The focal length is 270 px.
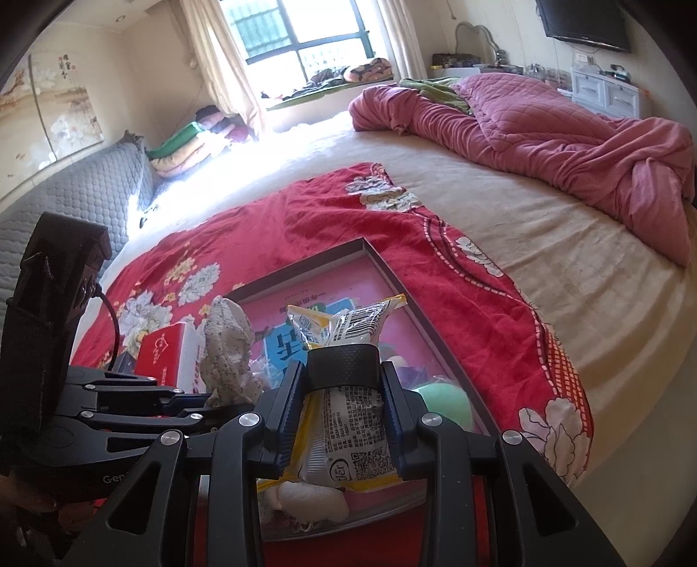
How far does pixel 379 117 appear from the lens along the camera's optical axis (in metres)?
0.82

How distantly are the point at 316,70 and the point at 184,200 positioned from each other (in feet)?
9.22

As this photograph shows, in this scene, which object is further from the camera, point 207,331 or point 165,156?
point 165,156

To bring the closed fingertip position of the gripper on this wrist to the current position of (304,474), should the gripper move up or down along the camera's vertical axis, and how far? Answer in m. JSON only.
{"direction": "down", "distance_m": 0.032}

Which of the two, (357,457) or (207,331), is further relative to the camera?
(207,331)

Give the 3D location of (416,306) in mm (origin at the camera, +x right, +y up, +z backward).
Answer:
(68, -7, -247)

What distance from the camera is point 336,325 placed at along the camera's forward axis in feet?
0.41

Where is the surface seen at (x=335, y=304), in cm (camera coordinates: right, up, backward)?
(-1.0, -0.7, -31.6)

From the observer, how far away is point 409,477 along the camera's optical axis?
0.07m

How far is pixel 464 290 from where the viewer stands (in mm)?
274

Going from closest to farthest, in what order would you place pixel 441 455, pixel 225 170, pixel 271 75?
pixel 441 455 < pixel 225 170 < pixel 271 75

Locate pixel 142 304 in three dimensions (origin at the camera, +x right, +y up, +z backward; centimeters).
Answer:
(-45.9, -1.3, -48.9)

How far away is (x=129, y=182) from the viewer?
42.96 inches

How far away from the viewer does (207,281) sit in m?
0.45

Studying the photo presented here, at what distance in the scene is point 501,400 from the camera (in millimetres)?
181

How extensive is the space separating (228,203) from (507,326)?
79.0 cm

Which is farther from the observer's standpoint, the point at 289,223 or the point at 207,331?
the point at 289,223

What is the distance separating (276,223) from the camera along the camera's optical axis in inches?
20.12

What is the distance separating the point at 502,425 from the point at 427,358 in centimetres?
9.5

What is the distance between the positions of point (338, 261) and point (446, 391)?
0.24 metres

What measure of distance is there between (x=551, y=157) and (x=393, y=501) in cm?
57.4

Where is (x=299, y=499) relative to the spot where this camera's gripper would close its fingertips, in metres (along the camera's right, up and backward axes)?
(-0.030, -0.095, -0.010)

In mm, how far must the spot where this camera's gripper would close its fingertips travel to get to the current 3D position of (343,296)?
196

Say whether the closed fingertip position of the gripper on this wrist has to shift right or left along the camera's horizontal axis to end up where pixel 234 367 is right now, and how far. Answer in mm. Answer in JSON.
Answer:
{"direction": "left", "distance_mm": 57}

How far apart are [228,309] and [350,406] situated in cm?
9.3

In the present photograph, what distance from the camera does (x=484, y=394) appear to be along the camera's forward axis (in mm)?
190

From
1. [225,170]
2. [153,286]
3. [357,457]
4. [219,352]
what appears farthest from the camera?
[225,170]
